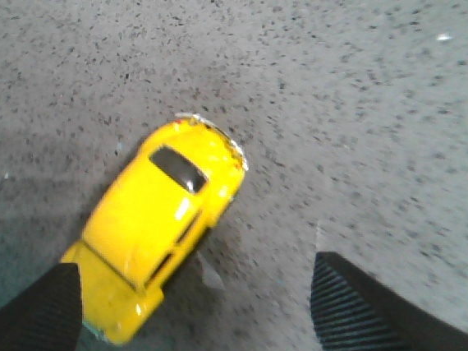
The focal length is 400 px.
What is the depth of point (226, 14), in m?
0.20
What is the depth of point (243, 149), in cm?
19.5
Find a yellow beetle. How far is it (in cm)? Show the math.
Location: (172, 193)
Edges: (105, 194), (189, 253)
Apparent size = √((189 − 105)² + (253 − 194)²) = 103 px
Physical size ≈ 4.7 cm
Distance from the camera = focal length × physical size ÷ apparent size = 400 × 4.7 ÷ 103 = 18.3 cm
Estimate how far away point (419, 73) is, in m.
0.18
